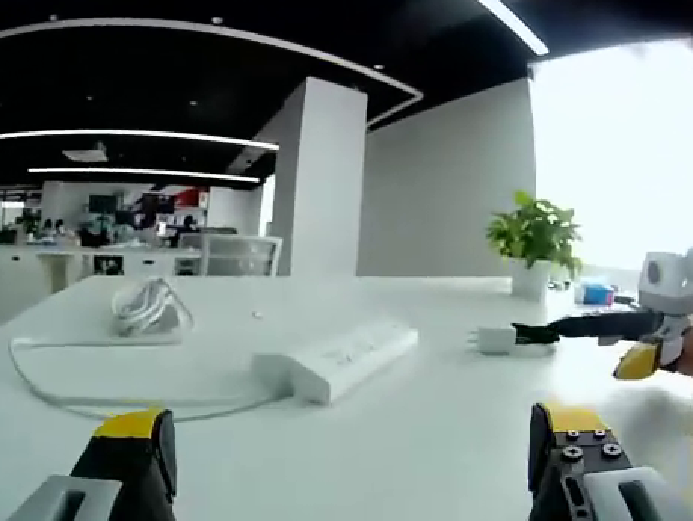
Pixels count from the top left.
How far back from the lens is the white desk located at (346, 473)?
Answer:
154 mm
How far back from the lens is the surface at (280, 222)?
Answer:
3183 mm
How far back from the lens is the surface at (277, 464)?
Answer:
156 mm
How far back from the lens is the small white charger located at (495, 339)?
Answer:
380 mm
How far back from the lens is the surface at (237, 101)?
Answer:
3533 mm
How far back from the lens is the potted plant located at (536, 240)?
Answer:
908 mm
